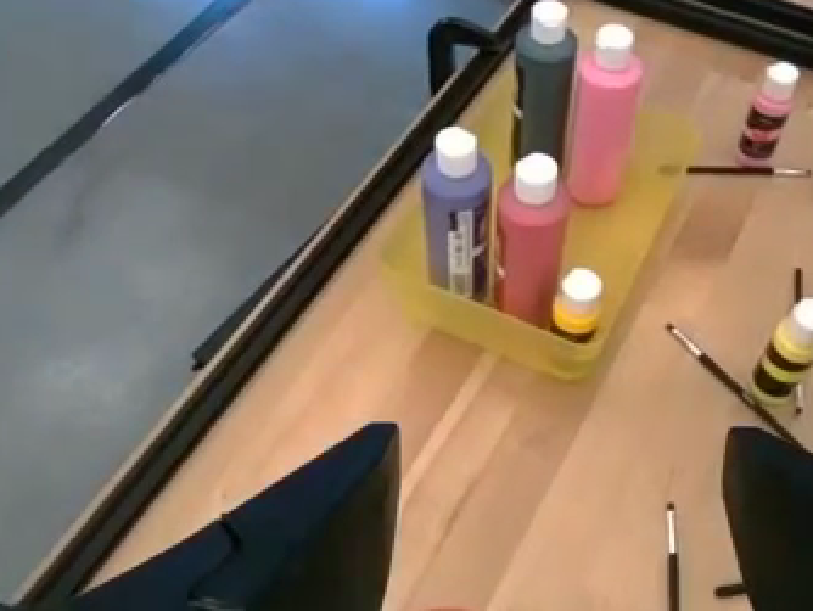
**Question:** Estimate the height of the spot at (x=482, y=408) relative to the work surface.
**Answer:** 0 millimetres.

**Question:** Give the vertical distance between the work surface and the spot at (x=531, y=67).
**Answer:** 123 millimetres.

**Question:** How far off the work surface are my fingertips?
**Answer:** 430 millimetres.

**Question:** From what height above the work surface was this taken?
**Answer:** 532 millimetres.

